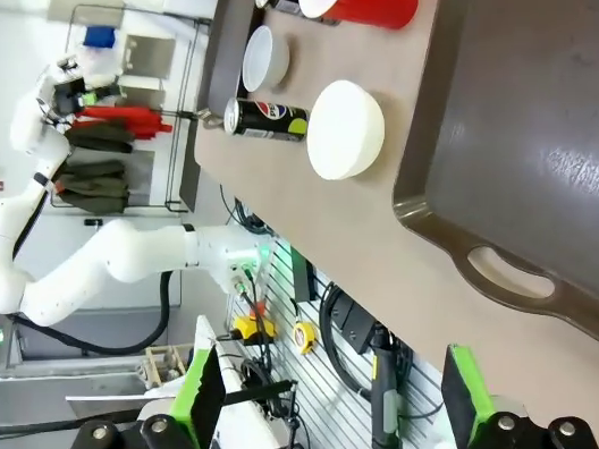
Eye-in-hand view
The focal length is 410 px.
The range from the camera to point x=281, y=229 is 66.1 centimetres.
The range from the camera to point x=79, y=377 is 367.2 centimetres.
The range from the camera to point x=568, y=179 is 26.4 centimetres.
